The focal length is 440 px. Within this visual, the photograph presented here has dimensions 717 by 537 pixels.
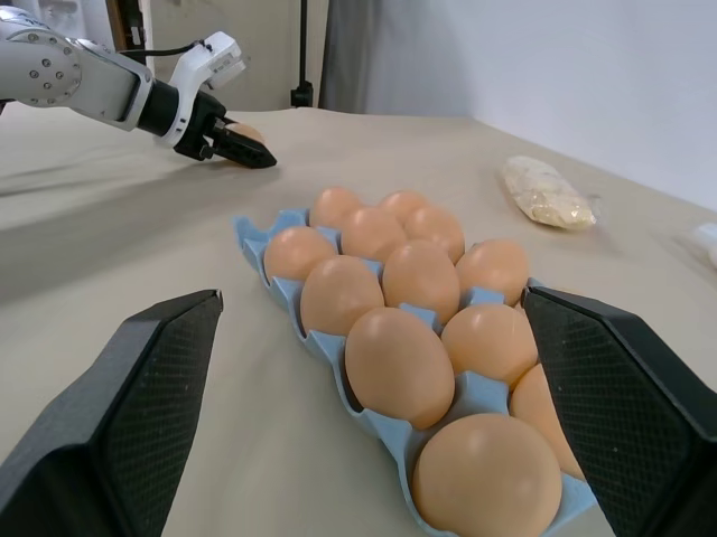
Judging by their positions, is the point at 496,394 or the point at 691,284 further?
the point at 691,284

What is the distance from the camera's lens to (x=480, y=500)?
14.7cm

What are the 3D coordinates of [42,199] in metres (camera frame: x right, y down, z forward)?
(-0.266, -0.058, 0.376)

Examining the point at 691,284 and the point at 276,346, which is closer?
the point at 276,346

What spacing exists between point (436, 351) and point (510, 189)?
1.200 ft

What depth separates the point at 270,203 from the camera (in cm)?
43.0

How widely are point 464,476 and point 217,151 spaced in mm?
403

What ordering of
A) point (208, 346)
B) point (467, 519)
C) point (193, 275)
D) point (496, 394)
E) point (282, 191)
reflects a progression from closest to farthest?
1. point (208, 346)
2. point (467, 519)
3. point (496, 394)
4. point (193, 275)
5. point (282, 191)

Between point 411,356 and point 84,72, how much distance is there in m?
0.338

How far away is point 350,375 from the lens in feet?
0.638

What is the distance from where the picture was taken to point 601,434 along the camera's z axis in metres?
0.073

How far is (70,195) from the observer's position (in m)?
0.391

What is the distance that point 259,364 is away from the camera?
0.236 meters

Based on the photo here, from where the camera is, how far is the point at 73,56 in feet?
1.070

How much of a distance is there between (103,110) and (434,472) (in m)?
0.377

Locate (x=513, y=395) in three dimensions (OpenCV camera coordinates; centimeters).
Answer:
(7.3, 5.8, 20.1)

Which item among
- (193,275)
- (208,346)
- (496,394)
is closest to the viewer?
(208,346)

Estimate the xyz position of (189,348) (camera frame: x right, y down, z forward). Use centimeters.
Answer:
(-3.1, 1.5, 8.3)

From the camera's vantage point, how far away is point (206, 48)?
42.5cm

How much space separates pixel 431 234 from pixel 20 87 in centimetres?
31.0

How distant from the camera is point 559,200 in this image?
435 millimetres

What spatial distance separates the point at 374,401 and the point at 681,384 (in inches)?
5.29

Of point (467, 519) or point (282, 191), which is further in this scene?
point (282, 191)
